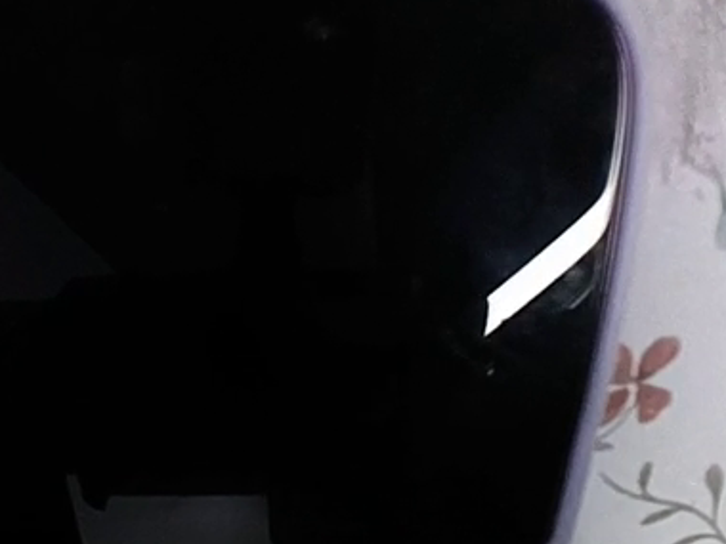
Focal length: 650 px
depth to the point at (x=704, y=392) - 3.3 inches
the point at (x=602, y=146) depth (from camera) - 2.7 inches
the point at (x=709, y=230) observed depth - 2.9 inches
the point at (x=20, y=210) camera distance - 2.4 inches
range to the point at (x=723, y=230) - 3.0 inches
